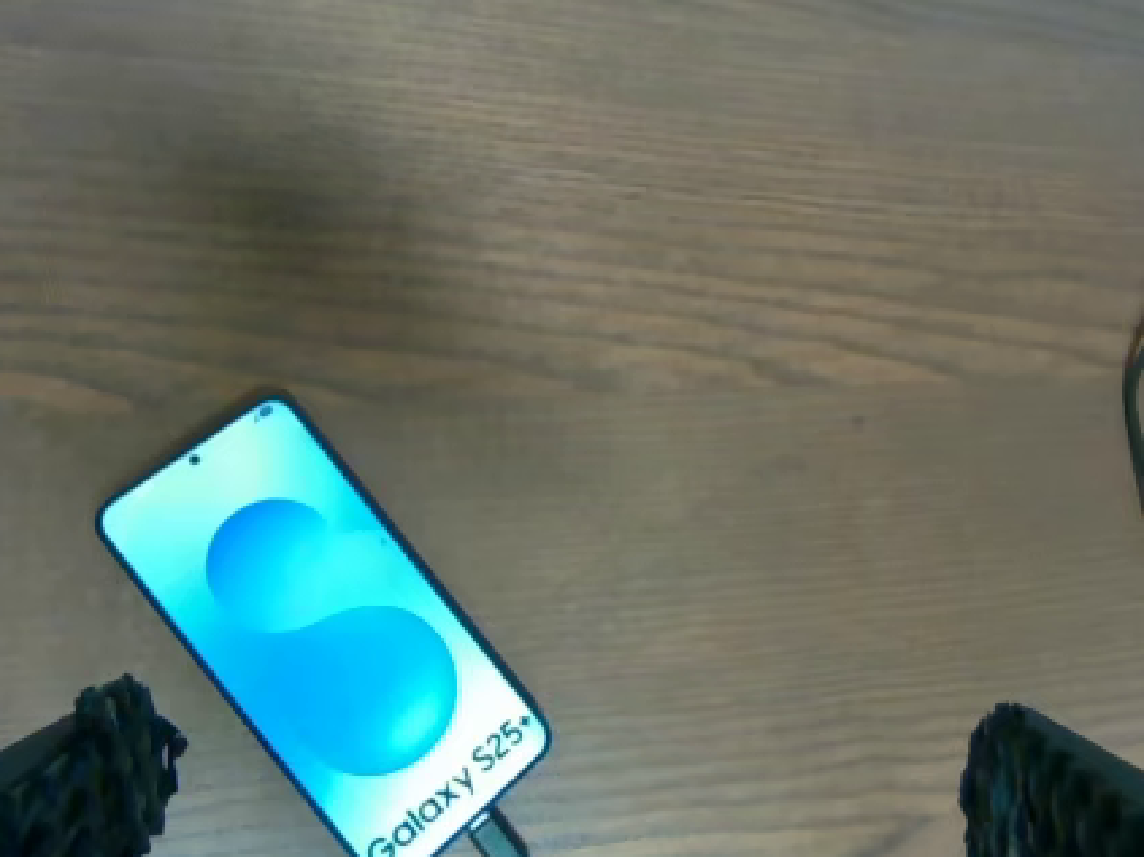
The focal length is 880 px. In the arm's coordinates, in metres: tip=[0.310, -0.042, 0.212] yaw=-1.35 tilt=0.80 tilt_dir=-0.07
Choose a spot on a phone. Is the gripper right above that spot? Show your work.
Phone: at (323, 642)
Where the gripper would land: (379, 728)
Error right in the image ≈ -0.021 m
Error up in the image ≈ 0.027 m
Image right, in the arm's axes = (cos(yaw), sin(yaw)) = (cos(-1.35), sin(-1.35)) = (0.219, -0.976)
Image up, in the arm's axes = (-sin(yaw), cos(yaw)) = (0.976, 0.219)
Move = error right × image right + error up × image up = -0.021 × (0.219, -0.976) + 0.027 × (0.976, 0.219) = (0.022, 0.026) m
Goal = tip + move = (0.310, -0.042) + (0.022, 0.026) = (0.332, -0.016) m
Distance to move = √(0.022² + 0.026²) = 0.034 m
Lined up (within 0.02 m)? 0.034 ≥ 0.02, so no
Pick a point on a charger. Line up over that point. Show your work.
Charger: at (504, 844)
Where the gripper would land: (379, 728)
Error right in the image ≈ 0.044 m
Error up in the image ≈ -0.038 m
Image right, in the arm's axes = (cos(yaw), sin(yaw)) = (cos(-1.35), sin(-1.35)) = (0.219, -0.976)
Image up, in the arm's axes = (-sin(yaw), cos(yaw)) = (0.976, 0.219)
Move = error right × image right + error up × image up = 0.044 × (0.219, -0.976) + (-0.038) × (0.976, 0.219) = (-0.027, -0.051) m
Goal = tip + move = (0.310, -0.042) + (-0.027, -0.051) = (0.283, -0.093) m
Distance to move = √((-0.027)² + (-0.051)²) = 0.058 m
Already lined up (within 0.02 m)? 0.058 ≥ 0.02, so no
